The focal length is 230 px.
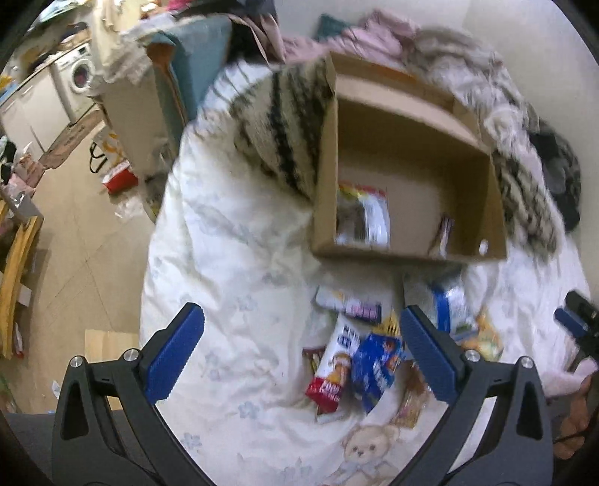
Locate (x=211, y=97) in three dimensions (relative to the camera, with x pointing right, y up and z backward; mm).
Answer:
(-224, 356, -465)

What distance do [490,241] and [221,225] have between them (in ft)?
1.326

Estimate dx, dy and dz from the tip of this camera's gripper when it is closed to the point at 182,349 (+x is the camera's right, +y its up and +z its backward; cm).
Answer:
(-4.8, -1.0, 5.3)

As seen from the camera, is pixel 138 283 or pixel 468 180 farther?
pixel 138 283

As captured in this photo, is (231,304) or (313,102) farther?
(313,102)

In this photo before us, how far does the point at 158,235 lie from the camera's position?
0.941 feet

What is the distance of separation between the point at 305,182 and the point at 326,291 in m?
0.149

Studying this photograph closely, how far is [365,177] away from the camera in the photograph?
33.3 centimetres

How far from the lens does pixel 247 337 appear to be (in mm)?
229

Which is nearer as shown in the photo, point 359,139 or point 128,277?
point 359,139

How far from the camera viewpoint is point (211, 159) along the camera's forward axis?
0.362 metres

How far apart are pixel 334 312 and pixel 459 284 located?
0.534ft

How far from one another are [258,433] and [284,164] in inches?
13.11

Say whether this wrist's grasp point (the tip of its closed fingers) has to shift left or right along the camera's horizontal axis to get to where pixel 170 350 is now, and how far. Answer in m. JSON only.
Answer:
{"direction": "left", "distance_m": 0.049}

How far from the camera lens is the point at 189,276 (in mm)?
253

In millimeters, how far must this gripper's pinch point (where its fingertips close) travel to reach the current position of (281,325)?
127

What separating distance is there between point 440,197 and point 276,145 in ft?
0.942

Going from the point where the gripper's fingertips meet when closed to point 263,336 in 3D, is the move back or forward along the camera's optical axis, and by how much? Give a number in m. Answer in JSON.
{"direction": "forward", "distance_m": 0.101}

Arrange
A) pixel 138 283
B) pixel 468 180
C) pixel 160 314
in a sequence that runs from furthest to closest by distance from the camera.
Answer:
pixel 138 283 → pixel 468 180 → pixel 160 314

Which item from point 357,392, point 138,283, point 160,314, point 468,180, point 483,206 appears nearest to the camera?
point 357,392

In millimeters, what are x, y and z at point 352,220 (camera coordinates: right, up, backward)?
(60, 23, -264)

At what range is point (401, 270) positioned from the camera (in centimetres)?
29.6

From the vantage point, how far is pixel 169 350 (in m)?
0.068

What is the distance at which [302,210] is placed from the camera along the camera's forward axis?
322 mm

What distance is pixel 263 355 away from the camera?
0.726 feet

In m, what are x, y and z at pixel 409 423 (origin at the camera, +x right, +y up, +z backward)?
(0.129, -0.218, -0.185)

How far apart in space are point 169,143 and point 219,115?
0.158 meters
